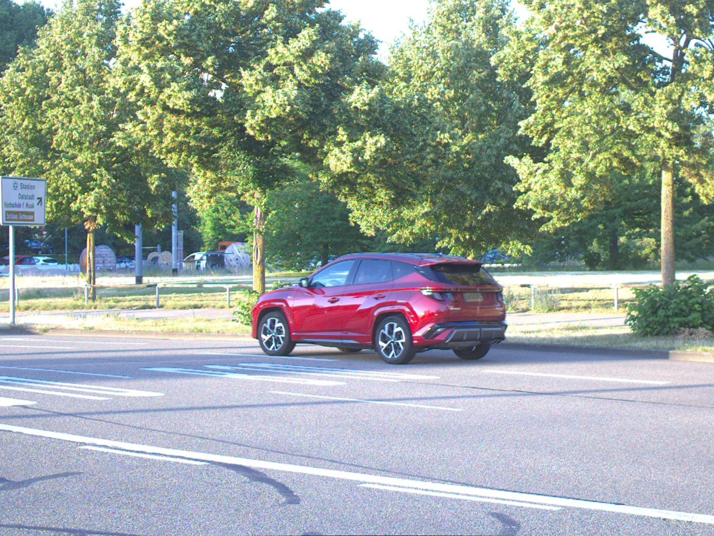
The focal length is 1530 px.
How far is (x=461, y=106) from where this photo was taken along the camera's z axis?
39617 millimetres

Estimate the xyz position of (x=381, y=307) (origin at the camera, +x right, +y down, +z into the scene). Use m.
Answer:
(0.37, 0.58, 22.87)

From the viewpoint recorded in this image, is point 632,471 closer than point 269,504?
No

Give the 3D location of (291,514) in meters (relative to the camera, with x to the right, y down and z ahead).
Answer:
(-0.39, 1.46, 9.12)

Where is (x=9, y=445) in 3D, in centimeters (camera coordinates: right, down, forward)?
(-282, 143, 1241)

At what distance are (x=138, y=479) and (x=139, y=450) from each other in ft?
5.29

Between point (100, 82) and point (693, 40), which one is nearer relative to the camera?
point (693, 40)

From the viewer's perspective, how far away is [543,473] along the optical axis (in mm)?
10951

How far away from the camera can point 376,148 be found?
3206 centimetres

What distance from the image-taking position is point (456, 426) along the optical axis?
549 inches

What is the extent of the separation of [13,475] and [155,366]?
430 inches

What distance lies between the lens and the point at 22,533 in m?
8.59

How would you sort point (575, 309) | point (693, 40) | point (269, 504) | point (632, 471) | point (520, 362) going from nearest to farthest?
point (269, 504)
point (632, 471)
point (520, 362)
point (693, 40)
point (575, 309)

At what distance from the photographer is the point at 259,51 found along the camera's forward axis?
3294 cm

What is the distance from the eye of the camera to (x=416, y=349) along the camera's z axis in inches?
880

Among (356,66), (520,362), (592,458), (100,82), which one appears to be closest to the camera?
(592,458)

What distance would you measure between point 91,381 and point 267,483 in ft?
29.8

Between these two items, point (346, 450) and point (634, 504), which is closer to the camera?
point (634, 504)

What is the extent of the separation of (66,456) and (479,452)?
3205mm

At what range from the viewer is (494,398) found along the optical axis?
17078mm

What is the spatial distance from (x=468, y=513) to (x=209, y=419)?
18.5ft

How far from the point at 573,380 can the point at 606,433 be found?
6111 millimetres

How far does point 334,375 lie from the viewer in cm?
2033
